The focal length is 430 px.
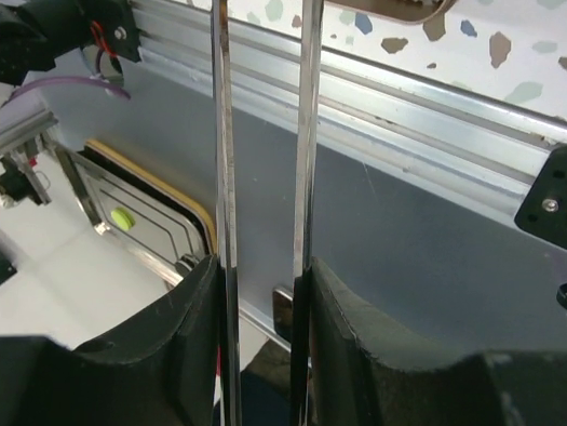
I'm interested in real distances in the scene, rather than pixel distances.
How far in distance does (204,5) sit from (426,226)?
27.4cm

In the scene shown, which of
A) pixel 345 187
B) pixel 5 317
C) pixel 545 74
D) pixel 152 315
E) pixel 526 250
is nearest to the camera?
pixel 152 315

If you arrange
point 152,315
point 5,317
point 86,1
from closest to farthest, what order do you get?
point 152,315
point 86,1
point 5,317

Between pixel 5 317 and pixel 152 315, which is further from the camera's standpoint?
pixel 5 317

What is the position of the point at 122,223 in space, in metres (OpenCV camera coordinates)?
(-0.289, 0.018, 0.752)

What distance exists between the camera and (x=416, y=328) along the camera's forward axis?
0.467 m

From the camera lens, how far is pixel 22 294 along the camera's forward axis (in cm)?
260.9

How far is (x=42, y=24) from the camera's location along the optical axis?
1.451 ft

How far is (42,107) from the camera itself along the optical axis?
0.780m

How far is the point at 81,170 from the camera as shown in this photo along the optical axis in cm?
73.2

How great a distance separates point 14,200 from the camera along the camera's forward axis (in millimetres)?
1435

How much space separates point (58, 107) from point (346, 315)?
2.645 feet

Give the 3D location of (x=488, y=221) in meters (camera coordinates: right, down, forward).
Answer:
(0.155, 0.006, 0.325)

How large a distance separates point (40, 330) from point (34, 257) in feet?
1.750

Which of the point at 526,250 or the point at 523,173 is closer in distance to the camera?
the point at 523,173

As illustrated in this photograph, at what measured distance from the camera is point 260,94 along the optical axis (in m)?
0.397

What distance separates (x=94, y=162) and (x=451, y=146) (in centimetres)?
60.4

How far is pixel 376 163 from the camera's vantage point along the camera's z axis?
36.0 centimetres

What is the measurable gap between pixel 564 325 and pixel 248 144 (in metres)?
0.325

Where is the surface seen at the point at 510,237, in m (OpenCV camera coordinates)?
(0.169, 0.018, 0.321)

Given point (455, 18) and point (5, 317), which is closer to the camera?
point (455, 18)

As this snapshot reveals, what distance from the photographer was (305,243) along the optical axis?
0.445 ft

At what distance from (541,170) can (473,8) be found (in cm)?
10.9
